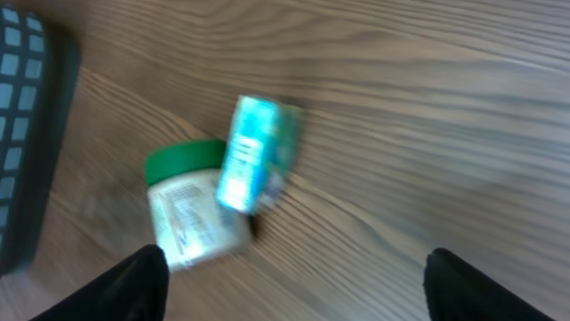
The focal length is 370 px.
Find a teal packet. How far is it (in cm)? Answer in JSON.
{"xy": [265, 120], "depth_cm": 23.8}
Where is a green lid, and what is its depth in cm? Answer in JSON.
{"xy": [195, 155], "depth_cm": 26.3}
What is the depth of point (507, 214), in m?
0.205
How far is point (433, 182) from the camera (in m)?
0.226
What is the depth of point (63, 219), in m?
0.450
